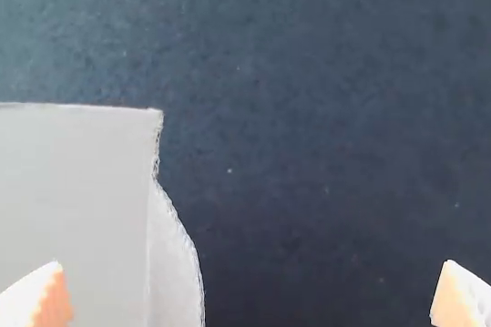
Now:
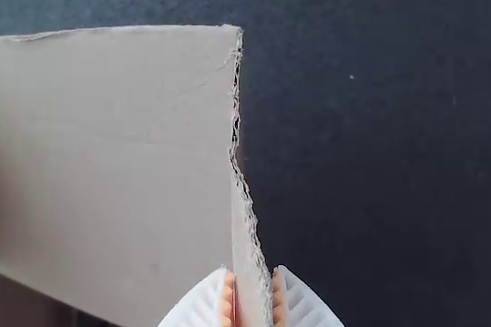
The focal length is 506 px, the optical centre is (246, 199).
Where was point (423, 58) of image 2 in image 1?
[298, 152]
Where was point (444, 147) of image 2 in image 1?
[317, 233]
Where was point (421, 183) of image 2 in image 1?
[294, 268]
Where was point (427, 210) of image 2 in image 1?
[301, 292]
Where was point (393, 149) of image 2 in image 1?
[267, 238]
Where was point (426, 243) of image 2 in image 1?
[302, 322]
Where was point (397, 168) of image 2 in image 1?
[271, 255]
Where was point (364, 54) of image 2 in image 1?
[242, 149]
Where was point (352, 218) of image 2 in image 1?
[230, 301]
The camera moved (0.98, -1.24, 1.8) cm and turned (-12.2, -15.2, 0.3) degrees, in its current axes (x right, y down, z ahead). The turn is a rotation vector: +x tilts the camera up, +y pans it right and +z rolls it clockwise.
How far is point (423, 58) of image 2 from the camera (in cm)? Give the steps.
Match in image 1: (298, 152)
Lens distortion: too large to triangulate
Depth by eye ≈ 25.8 cm
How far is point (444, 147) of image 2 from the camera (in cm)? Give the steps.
Match in image 1: (317, 233)
Lens distortion: too large to triangulate
Depth by eye ≈ 25.1 cm
